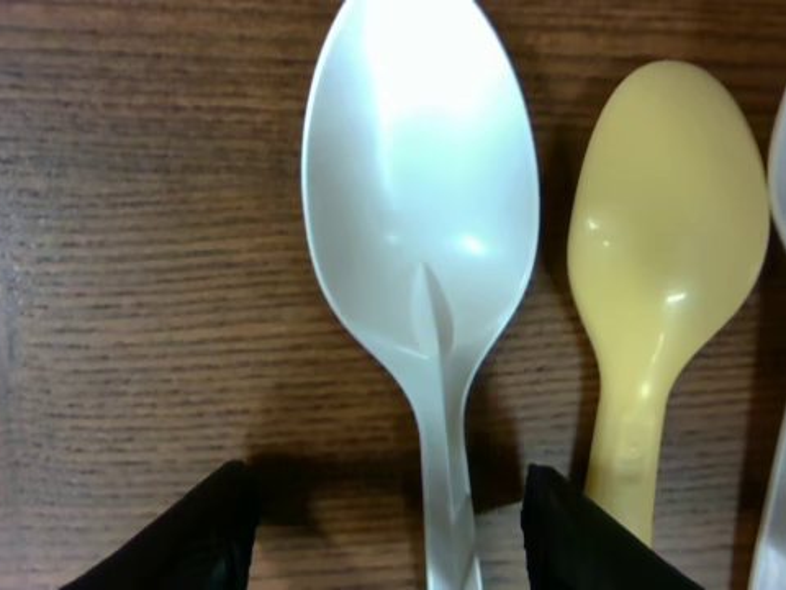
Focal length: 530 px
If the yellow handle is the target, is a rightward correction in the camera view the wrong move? no
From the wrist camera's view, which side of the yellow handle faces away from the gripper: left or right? right
